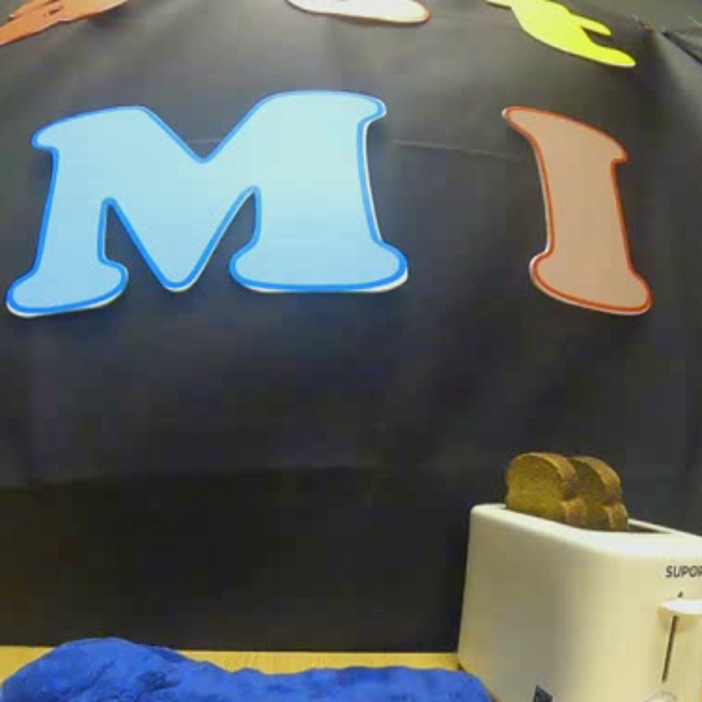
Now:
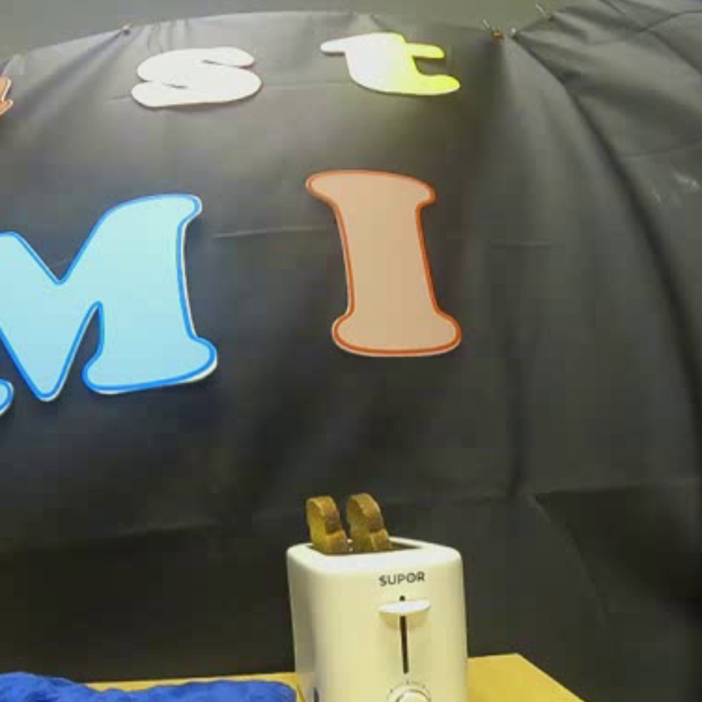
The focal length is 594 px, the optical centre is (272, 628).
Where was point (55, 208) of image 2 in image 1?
[194, 90]
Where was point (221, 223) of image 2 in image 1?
[405, 131]
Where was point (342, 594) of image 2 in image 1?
[618, 583]
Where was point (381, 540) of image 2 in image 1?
[619, 517]
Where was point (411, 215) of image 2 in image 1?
[606, 169]
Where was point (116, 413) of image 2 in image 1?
[265, 318]
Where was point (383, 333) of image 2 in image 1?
[580, 280]
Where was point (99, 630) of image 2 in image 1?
[214, 587]
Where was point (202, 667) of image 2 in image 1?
[334, 640]
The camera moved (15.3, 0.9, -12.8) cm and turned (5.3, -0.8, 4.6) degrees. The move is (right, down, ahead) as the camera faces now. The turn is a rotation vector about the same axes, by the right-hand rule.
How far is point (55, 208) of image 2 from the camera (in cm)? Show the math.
Same point in image 1: (194, 90)
Lens distortion: too large to triangulate
Depth by eye ≈ 54.0 cm
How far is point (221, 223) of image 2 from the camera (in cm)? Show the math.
Same point in image 1: (405, 131)
Lens distortion: too large to triangulate
Depth by eye ≈ 55.0 cm
